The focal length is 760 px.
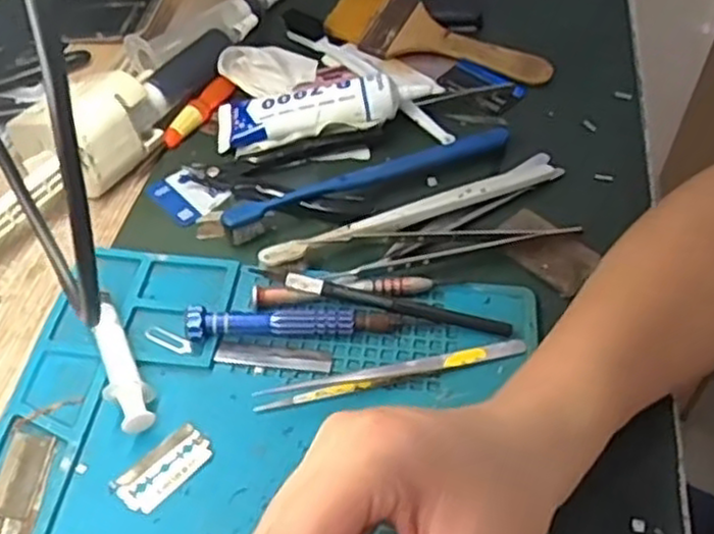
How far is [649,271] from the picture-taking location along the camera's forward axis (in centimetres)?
33.7

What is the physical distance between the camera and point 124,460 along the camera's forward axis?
0.343m

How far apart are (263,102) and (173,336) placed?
0.580 ft

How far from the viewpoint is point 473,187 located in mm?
442

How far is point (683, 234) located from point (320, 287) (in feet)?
0.575

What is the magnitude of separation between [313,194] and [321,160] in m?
0.045

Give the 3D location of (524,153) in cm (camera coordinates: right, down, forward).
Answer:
(10.5, -7.1, 47.5)

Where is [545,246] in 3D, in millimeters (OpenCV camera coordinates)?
(104, -12, 422)

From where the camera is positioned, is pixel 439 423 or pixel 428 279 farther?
pixel 428 279

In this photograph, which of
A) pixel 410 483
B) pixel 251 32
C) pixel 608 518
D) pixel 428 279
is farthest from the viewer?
pixel 251 32

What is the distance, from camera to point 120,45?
525 millimetres

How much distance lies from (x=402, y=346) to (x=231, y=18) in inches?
12.32

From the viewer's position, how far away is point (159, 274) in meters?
0.412

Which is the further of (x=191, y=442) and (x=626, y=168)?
(x=626, y=168)

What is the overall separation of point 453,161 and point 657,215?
13.4cm

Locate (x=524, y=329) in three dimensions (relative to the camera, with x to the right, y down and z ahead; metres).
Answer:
(0.086, 0.032, 0.389)

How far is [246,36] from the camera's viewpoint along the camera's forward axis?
541 millimetres

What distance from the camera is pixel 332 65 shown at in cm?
54.0

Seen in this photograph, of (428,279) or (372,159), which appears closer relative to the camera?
(428,279)

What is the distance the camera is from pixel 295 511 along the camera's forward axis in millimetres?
232

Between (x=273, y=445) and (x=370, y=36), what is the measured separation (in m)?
0.327

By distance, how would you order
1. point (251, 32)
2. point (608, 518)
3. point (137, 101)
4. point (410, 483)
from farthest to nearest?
point (251, 32)
point (137, 101)
point (608, 518)
point (410, 483)

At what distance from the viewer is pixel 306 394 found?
1.189 feet
